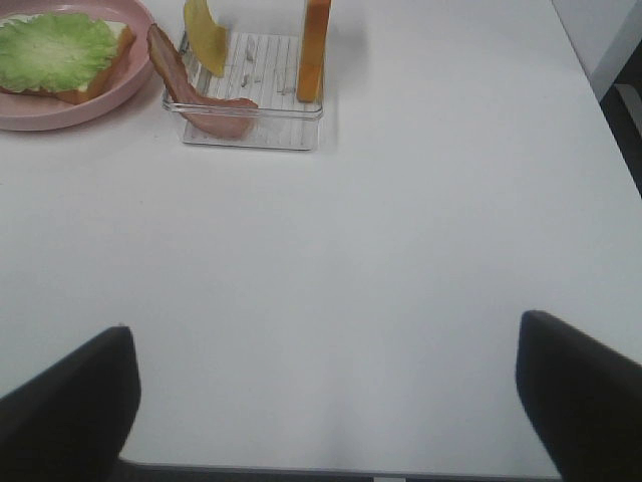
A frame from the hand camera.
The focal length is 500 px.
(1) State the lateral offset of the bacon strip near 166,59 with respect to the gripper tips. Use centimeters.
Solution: Approximately 11.9 cm to the left.
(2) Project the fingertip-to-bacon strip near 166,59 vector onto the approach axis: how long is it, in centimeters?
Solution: Roughly 33.2 cm ahead of the tips.
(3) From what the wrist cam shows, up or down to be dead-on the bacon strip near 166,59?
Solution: The answer is up.
